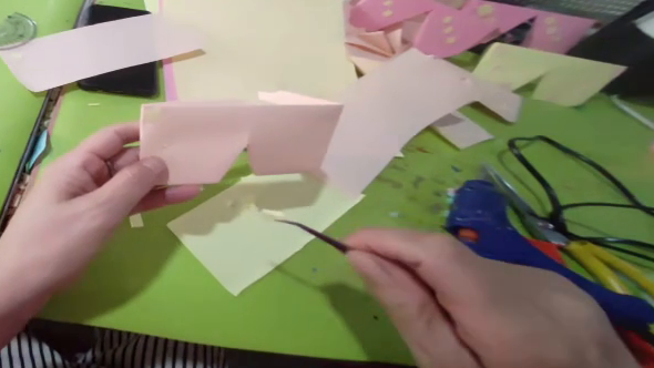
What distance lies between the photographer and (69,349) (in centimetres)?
45.1

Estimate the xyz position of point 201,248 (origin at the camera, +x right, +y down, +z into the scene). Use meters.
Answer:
(-0.076, 0.065, 0.270)

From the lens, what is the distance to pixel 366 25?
0.506 m

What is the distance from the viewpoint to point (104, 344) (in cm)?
47.8

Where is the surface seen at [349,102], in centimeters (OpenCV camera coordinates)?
(2.9, -10.7, 42.9)

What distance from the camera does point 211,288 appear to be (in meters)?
0.264

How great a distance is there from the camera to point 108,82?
0.906ft

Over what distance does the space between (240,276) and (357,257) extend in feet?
0.341

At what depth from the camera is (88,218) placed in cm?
14.5

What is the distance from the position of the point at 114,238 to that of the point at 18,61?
227 mm

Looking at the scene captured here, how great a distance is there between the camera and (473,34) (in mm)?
547

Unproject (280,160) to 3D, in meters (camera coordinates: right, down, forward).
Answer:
(-0.021, -0.017, 0.253)

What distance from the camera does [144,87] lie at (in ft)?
0.972

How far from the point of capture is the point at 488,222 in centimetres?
41.2

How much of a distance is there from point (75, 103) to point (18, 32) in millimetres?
130
